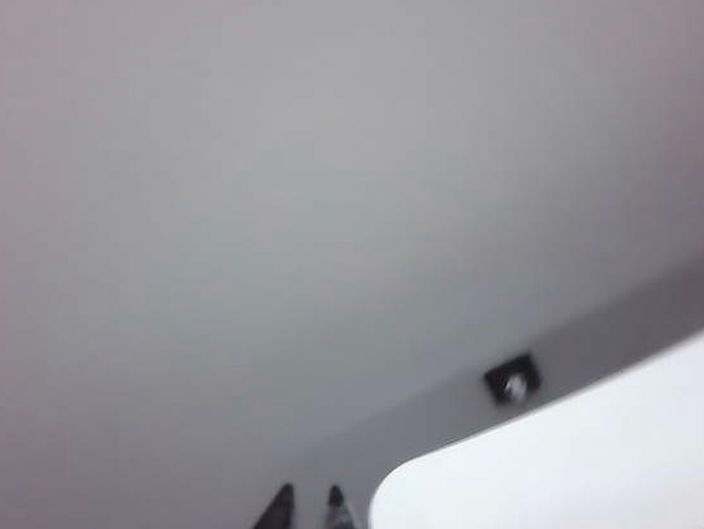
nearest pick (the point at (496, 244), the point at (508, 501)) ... The point at (508, 501).
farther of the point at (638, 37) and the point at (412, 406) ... The point at (412, 406).
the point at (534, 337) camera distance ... 89.2cm.
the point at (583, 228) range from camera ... 81.6cm.
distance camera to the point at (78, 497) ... 87.7cm.
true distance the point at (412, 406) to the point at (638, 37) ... 60.1cm.
